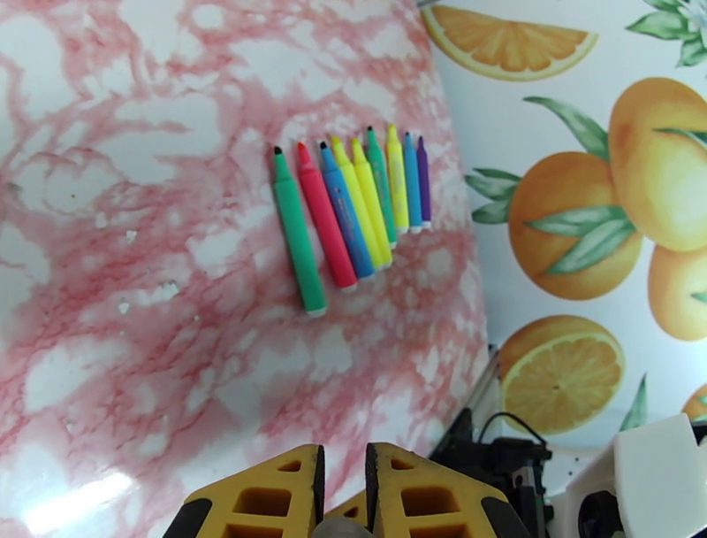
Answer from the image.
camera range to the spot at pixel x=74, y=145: 14 centimeters
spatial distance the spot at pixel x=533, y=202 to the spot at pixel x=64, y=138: 66 centimeters
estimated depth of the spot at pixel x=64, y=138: 14 centimeters
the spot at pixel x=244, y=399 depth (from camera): 22 centimeters
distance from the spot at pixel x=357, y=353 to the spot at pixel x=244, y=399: 12 centimeters
